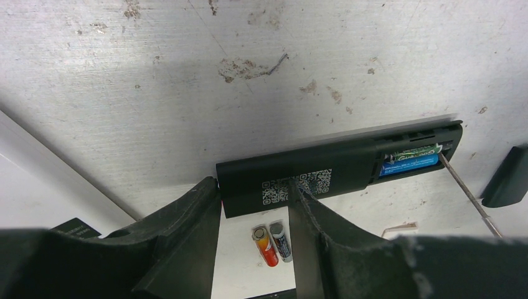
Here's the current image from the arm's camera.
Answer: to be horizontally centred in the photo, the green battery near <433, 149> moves left.
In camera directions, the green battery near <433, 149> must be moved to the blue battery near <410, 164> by 0.5 inches to the left, 0.4 inches down and 0.1 inches forward.
